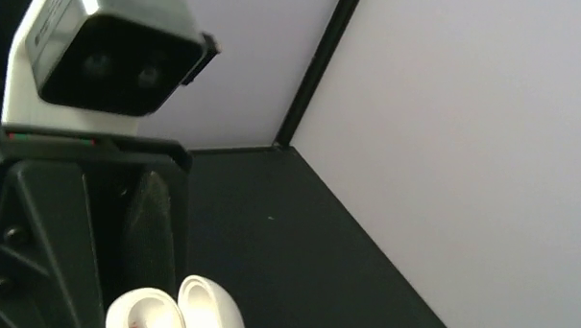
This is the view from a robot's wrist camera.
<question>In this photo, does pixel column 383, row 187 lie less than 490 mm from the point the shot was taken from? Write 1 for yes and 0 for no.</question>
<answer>0</answer>
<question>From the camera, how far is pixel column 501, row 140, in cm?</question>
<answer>Approximately 65.1 cm.</answer>
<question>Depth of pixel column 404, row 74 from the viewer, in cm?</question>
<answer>Approximately 78.3 cm.</answer>
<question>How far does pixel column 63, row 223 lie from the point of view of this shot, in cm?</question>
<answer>Close to 12.7 cm.</answer>
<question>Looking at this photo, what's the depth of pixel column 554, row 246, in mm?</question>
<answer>About 602 mm.</answer>
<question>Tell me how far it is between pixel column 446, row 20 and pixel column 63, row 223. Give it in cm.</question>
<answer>Looks like 72.5 cm.</answer>
